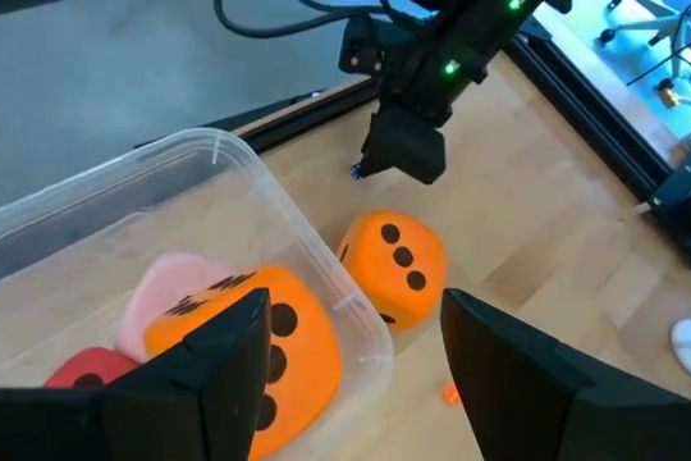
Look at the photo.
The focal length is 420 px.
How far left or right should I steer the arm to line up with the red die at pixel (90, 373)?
Left 14.3 centimeters.

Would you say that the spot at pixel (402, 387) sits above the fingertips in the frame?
No.

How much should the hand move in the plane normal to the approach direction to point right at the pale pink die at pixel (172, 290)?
Left 10.3 centimeters, down 7.1 centimeters.

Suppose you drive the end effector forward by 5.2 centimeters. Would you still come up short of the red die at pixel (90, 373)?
Yes.

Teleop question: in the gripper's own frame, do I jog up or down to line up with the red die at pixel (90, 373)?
Down.

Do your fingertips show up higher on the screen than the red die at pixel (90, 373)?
Yes.

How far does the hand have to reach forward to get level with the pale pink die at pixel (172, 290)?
14.6 centimeters.

